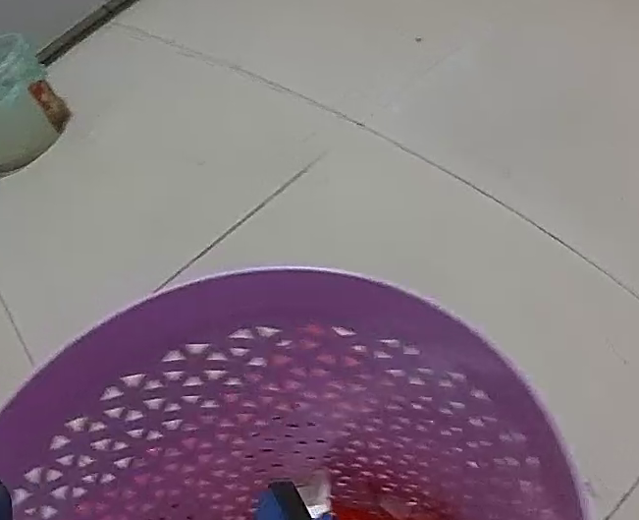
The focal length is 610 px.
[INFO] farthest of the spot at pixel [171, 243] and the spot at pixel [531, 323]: spot at pixel [171, 243]
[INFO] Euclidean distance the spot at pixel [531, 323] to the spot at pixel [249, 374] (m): 0.484
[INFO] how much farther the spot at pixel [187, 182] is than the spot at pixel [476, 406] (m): 0.753
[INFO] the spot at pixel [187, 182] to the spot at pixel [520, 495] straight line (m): 0.833
